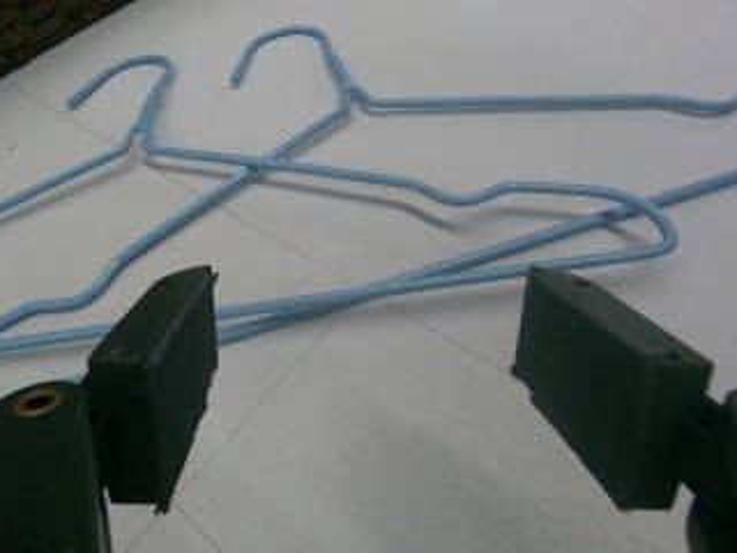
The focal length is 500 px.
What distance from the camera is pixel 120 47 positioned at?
0.304 m

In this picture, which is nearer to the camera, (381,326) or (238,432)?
(238,432)

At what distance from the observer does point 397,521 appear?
137 millimetres

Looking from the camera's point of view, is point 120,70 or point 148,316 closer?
point 148,316

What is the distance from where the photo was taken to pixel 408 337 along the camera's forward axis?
17.1 cm

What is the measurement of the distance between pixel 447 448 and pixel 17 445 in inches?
4.60

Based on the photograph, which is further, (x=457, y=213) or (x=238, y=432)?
(x=457, y=213)

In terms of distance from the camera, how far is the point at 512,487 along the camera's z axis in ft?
0.463

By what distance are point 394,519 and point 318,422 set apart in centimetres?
3.5

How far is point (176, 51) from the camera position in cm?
29.4

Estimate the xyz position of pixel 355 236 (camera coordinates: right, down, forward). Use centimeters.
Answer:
(-0.5, -1.6, 19.9)

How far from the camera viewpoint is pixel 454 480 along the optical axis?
0.468 ft

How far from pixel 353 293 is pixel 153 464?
11.5cm

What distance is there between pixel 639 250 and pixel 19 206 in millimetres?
262

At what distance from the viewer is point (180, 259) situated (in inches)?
7.77

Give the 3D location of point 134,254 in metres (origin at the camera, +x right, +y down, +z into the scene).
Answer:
(-0.096, -0.009, 0.198)

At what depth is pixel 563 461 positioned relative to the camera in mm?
145
